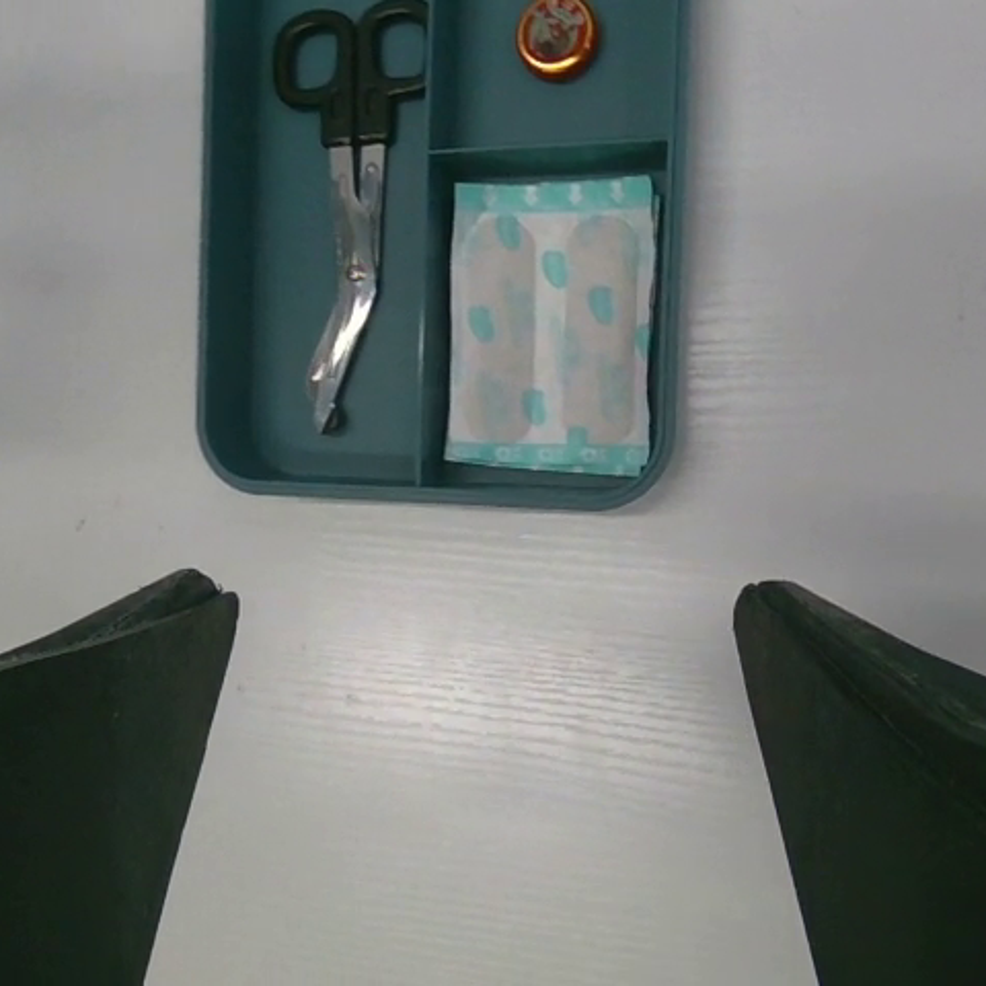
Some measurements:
Q1. Checking alignment with the scissors at (354, 101): does the arm go left or right?
A1. left

Q2. Going 10cm along the direction the fingers point: short of the scissors at (354, 101) still?
A2. yes

Q3. what's the side-to-side gap from the fingers to the round orange disc at (549, 60)
I need it in cm.
A3. right: 1.9cm

Q4. Closer to the jaws, the spotted plaster packet at (555, 237) or is it the dark blue-teal divided tray at (500, 124)?
A4. the spotted plaster packet

Q5. Is the round orange disc at (549, 60) still farther away than 10cm along the line the tool tip is pointing?
A5. yes

